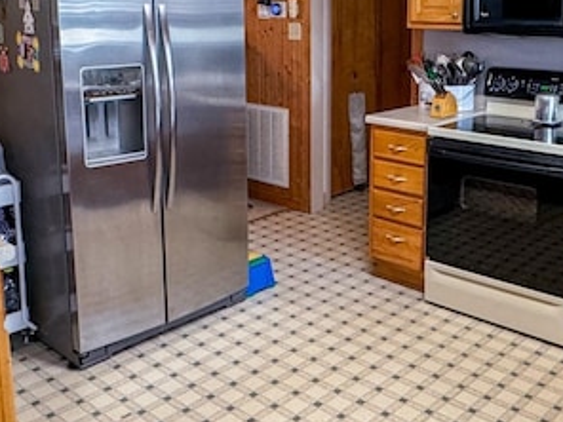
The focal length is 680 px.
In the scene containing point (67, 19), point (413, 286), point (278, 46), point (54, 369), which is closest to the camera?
point (67, 19)

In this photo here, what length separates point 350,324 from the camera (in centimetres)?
328

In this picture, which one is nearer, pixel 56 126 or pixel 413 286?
pixel 56 126

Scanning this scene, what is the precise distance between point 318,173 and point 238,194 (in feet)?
4.91

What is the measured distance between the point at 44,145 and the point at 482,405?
198 cm

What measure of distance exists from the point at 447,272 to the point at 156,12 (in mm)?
1825

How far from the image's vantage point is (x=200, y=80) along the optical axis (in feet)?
9.99

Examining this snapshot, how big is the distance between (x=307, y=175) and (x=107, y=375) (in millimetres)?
2218

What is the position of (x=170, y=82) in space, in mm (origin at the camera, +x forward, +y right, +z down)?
(2907, -473, -557)

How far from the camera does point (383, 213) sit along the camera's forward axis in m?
3.59

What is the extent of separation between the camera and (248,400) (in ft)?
8.91

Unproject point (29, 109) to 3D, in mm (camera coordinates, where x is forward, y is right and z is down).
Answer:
(2834, -1024, -426)

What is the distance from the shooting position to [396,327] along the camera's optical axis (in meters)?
3.22

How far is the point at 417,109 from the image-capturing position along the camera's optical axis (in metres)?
3.67

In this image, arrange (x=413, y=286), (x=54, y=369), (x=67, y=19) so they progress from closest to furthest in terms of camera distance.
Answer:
(x=67, y=19) < (x=54, y=369) < (x=413, y=286)

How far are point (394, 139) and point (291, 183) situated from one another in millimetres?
1569

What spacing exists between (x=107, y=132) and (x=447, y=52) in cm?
198

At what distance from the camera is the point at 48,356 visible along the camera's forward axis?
311 cm

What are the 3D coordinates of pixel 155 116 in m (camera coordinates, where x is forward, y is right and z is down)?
(2.90, -0.53, -0.41)

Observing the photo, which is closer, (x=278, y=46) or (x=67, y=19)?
(x=67, y=19)

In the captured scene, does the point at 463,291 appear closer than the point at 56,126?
No

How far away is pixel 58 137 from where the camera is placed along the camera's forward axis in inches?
106

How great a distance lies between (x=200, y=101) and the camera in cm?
307
